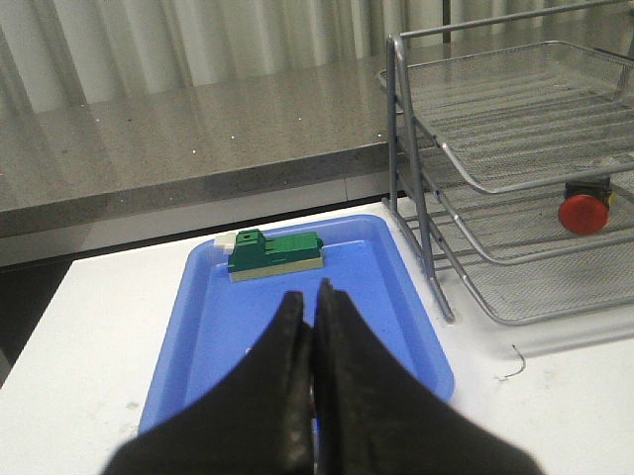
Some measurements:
Input: How far back from the lens is pixel 292,424? No need to be exact.
Output: 3 in
Input: If I drew a straight line from pixel 377,115 to pixel 292,424, how long would it be? No need to be exact.
Output: 31 in
Input: Which is at a greater distance from the camera, pixel 277,354 or pixel 312,130?
Output: pixel 312,130
Input: Compare pixel 348,406 with pixel 377,115: which one is closer to the camera?
Output: pixel 348,406
Input: Tell me the distance from the camera to pixel 497,354. No need to be exact.
Output: 18 in
Input: Distance of pixel 277,354 relative to pixel 497,354? No need to be exact.
Output: 16 in
Input: What's the range from the camera to pixel 454,351? No need to be exact.
Output: 18 in
Input: Measure how far pixel 312,130 and pixel 348,406 are from each other. No need to be exact.
Output: 30 in
